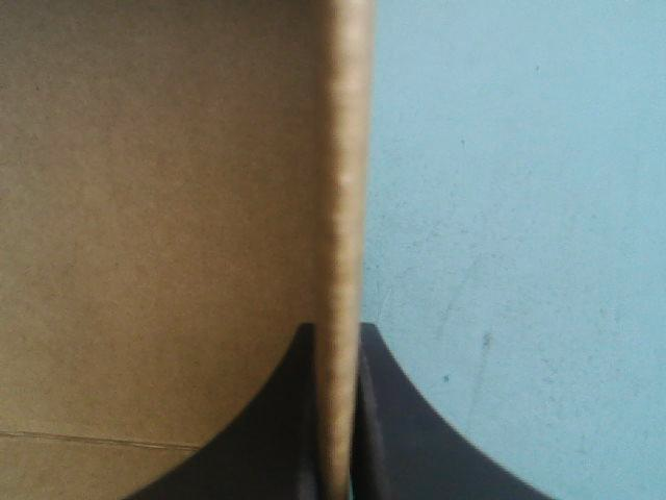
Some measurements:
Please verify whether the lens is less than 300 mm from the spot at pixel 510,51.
nope

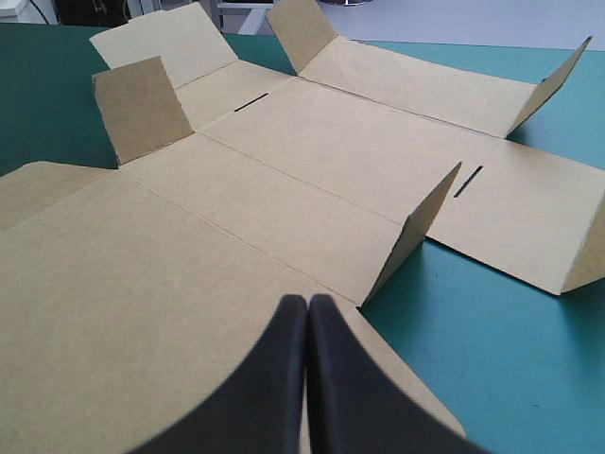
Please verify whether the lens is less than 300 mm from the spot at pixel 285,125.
nope

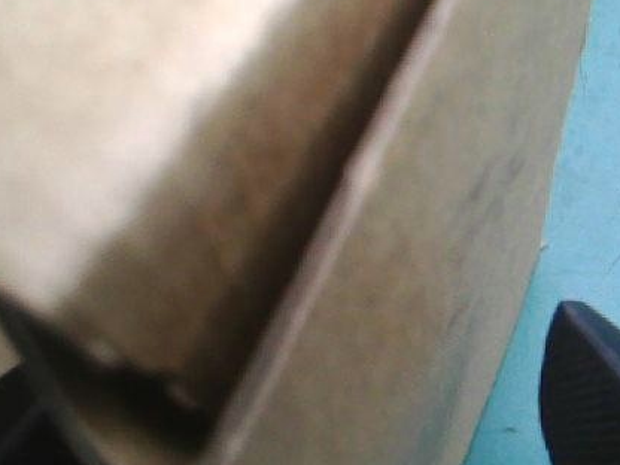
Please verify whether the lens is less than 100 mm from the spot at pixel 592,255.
nope

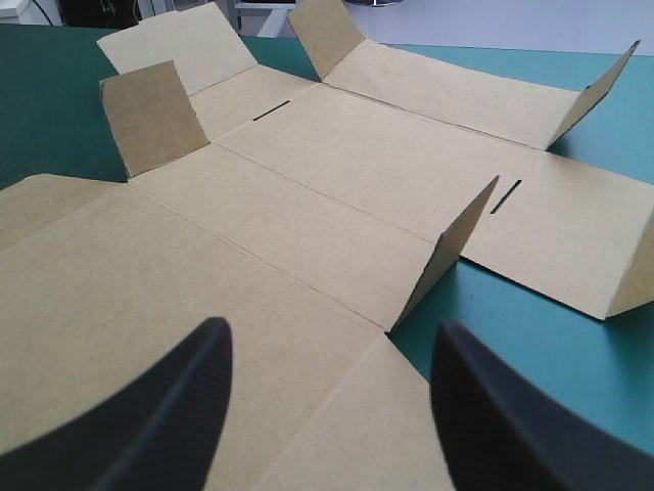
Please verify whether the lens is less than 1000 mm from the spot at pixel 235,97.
yep

